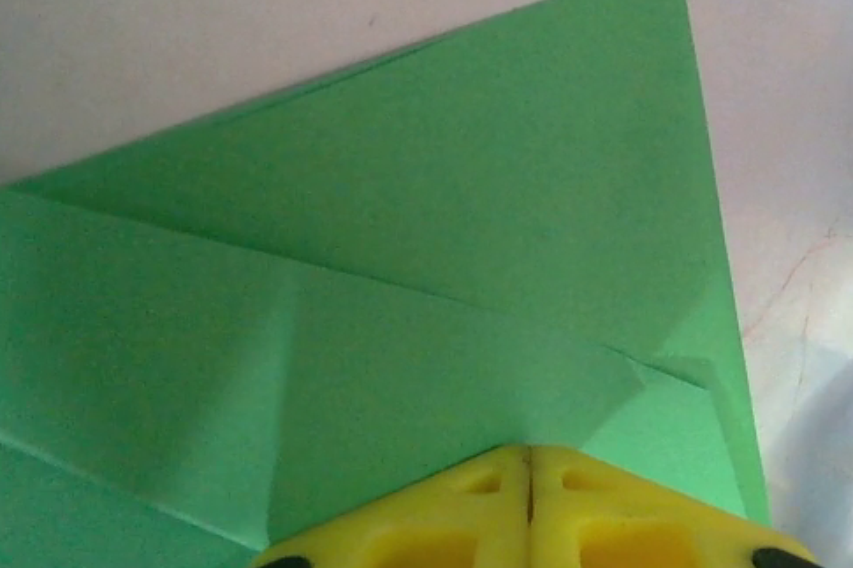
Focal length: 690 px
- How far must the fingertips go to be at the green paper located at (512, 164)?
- about 1.7 inches
